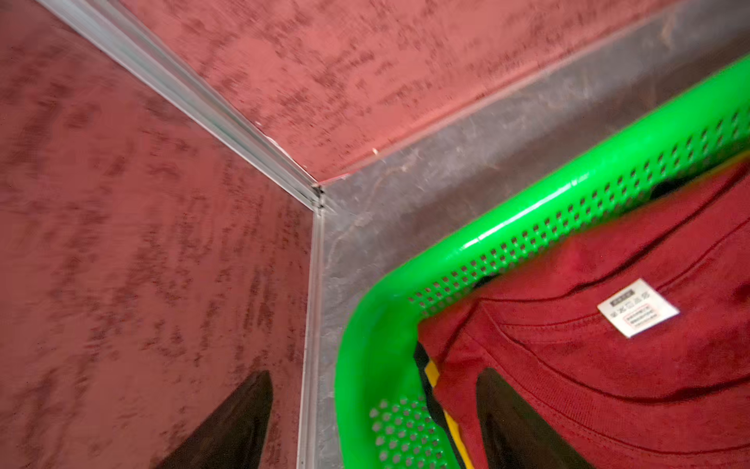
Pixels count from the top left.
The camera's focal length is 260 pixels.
From the end effector fingertips to the small white printed label it is 15.4 cm.
